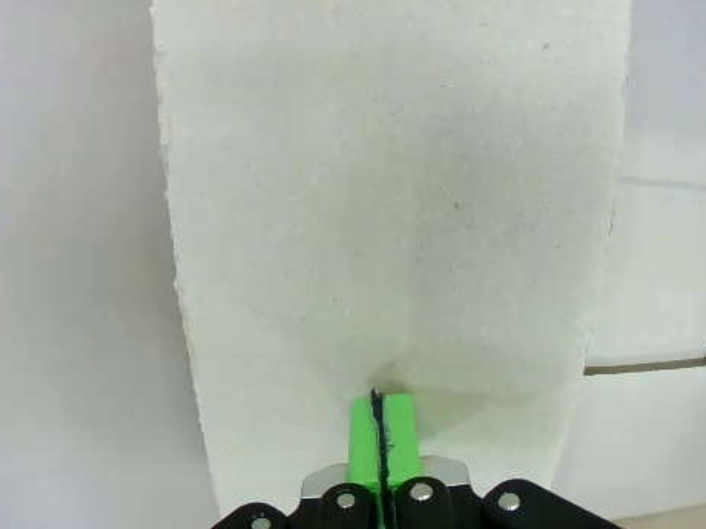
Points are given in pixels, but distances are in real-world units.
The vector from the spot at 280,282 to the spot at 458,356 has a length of 5.0 cm.
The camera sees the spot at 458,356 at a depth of 14.2 cm.
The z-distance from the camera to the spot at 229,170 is 12.5 cm.
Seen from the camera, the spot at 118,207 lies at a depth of 23.7 cm.
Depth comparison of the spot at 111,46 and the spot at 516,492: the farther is the spot at 111,46.
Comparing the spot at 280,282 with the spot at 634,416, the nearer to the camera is the spot at 280,282.
